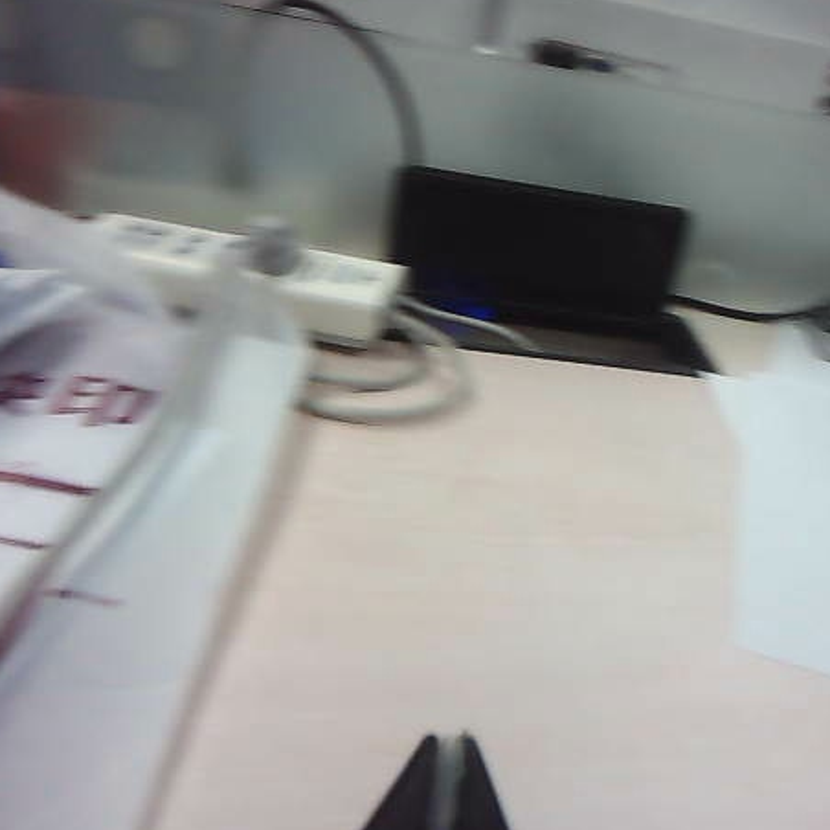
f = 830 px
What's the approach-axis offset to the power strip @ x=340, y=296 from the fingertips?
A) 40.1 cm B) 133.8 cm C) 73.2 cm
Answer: A
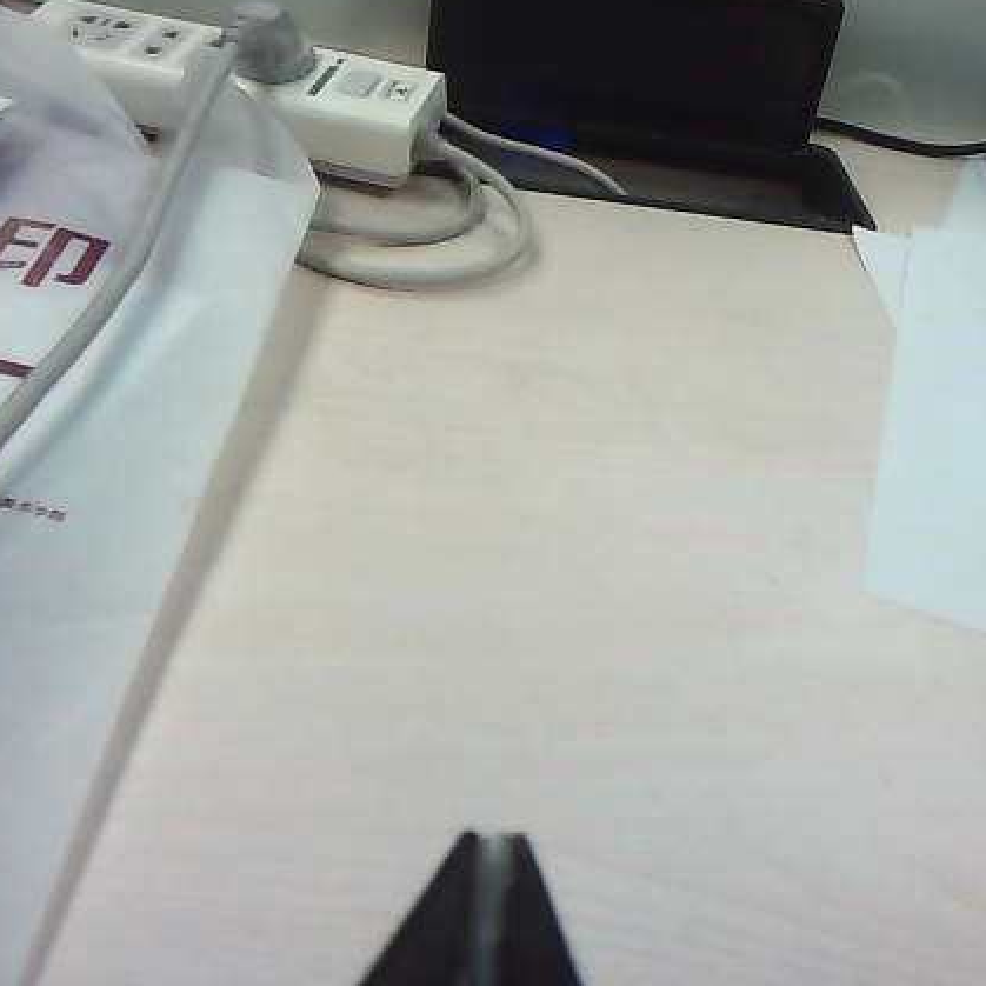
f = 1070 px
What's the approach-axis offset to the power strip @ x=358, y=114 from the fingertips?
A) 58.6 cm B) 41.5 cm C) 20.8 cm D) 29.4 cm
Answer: B
